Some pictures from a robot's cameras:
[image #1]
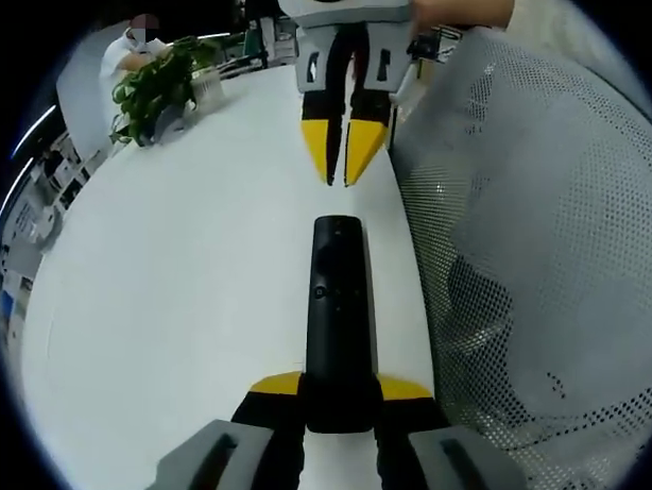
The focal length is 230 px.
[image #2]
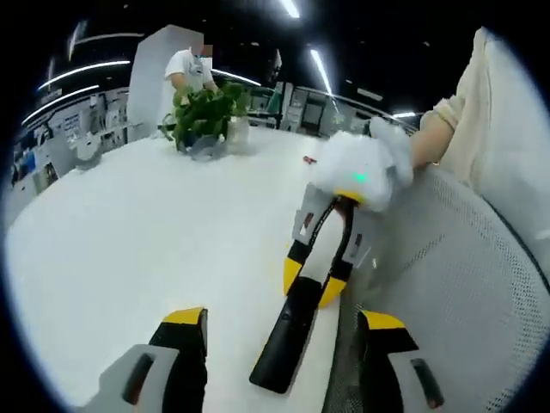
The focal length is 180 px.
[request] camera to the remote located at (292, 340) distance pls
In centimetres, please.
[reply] about 16.8 cm
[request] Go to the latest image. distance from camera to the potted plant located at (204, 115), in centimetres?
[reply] about 53.8 cm
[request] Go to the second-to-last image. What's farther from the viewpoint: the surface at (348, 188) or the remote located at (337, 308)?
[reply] the surface at (348, 188)
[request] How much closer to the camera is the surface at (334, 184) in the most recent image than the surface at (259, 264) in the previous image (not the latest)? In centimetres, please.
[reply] 3.9 cm
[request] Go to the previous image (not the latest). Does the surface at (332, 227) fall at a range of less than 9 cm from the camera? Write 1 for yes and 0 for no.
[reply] 0
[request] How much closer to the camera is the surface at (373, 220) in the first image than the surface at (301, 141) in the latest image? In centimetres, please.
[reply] 100.5 cm
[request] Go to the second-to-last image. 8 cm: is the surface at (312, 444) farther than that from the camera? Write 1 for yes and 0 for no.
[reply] 1
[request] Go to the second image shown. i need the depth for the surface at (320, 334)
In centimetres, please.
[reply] about 18.3 cm
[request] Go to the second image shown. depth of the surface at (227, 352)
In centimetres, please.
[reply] about 14.7 cm
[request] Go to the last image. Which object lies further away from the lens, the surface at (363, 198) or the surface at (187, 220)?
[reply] the surface at (187, 220)
